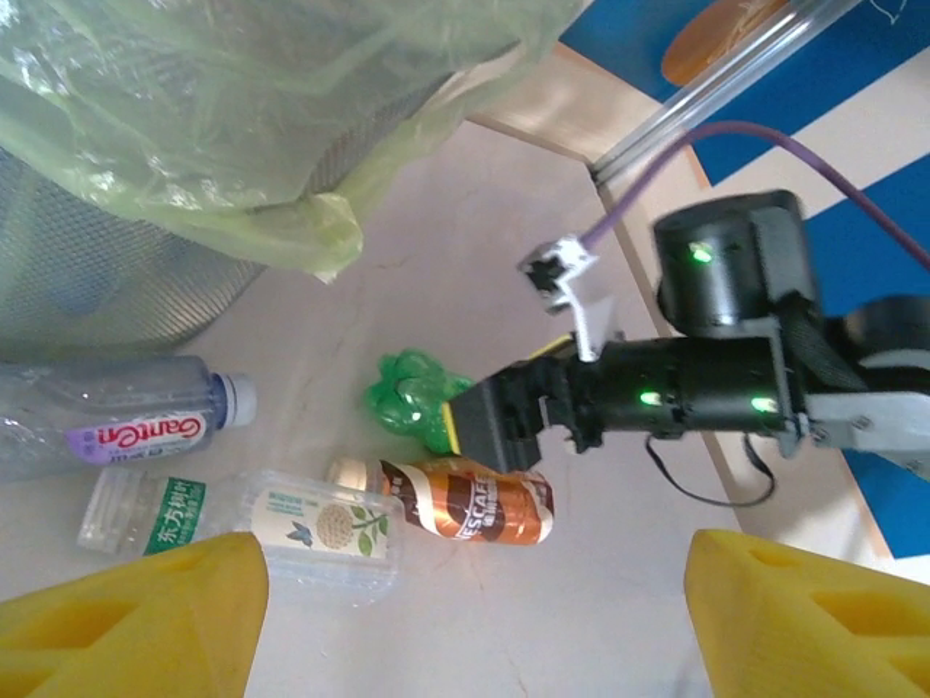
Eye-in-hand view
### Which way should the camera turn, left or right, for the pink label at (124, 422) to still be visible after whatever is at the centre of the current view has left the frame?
Left

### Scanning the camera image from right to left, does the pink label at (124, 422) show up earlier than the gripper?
No

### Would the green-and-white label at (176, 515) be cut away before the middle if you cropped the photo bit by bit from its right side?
No

